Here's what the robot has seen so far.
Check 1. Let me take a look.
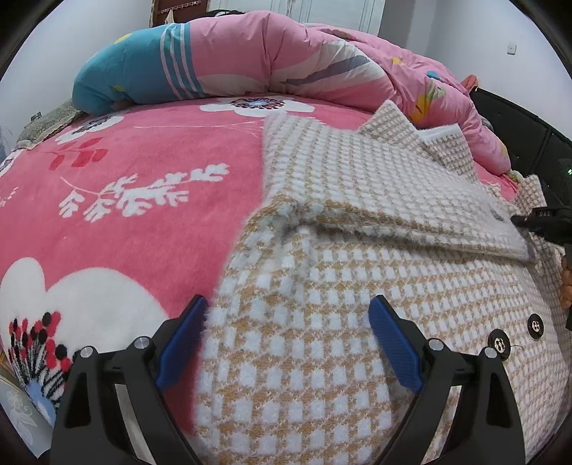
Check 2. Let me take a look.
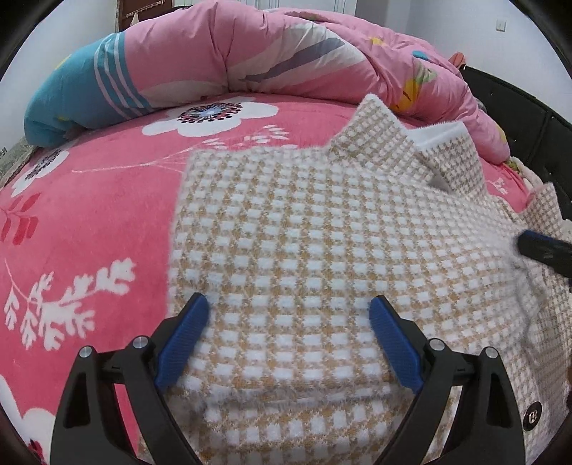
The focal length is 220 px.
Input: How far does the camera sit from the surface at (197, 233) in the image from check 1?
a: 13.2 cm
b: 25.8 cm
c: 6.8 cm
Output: a
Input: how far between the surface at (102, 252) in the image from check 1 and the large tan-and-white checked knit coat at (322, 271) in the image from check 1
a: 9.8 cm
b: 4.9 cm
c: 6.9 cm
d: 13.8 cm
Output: d
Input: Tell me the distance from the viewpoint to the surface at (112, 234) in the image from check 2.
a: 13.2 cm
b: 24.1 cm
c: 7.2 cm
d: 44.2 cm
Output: a
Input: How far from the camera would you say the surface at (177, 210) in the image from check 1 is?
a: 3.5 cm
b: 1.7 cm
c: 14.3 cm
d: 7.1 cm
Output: c
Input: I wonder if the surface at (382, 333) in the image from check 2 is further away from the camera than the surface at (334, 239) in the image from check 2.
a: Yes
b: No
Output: b
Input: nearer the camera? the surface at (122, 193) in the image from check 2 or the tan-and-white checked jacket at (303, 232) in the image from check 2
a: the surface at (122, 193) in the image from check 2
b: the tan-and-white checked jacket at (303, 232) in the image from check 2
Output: b
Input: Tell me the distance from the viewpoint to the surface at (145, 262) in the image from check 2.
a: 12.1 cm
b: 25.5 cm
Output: a
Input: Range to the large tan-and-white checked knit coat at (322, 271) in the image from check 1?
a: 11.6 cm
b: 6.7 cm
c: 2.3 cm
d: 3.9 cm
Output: a
